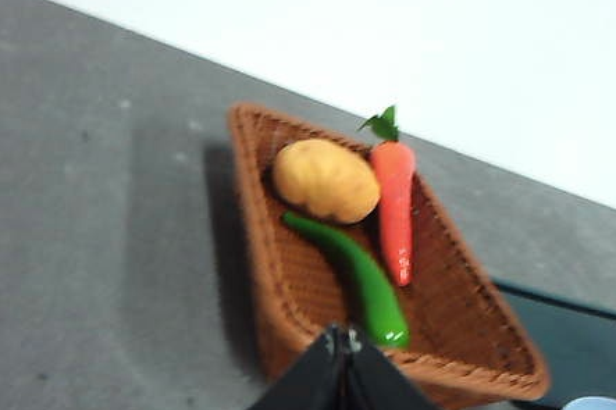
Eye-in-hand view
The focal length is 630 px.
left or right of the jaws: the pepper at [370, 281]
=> right
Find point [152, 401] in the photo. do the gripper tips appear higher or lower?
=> higher
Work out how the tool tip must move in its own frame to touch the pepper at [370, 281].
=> right 1.9 centimetres, down 12.1 centimetres, forward 27.7 centimetres
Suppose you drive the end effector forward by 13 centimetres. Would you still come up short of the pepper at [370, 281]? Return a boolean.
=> true
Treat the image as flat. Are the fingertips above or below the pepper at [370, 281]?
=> below
